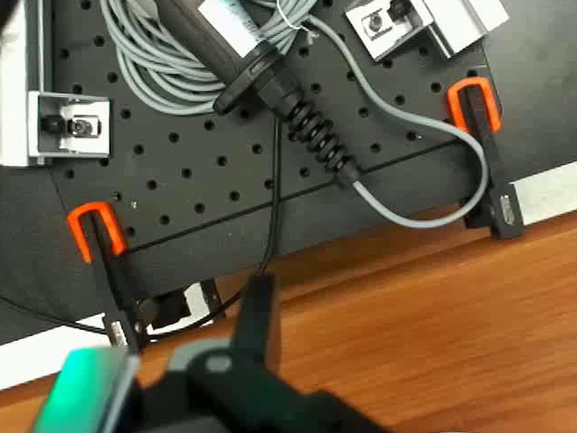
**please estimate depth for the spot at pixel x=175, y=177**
Roughly 0.457 metres.

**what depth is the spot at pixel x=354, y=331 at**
Roughly 0.420 metres.

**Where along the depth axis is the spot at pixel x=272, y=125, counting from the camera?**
Roughly 0.445 metres.

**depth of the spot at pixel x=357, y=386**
Roughly 0.425 metres.

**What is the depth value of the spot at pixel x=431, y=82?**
Roughly 0.427 metres.

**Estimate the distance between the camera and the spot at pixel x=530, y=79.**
Roughly 0.422 metres.

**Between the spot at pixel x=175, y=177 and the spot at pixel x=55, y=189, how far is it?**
Roughly 0.086 metres.

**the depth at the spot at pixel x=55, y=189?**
Roughly 0.473 metres.

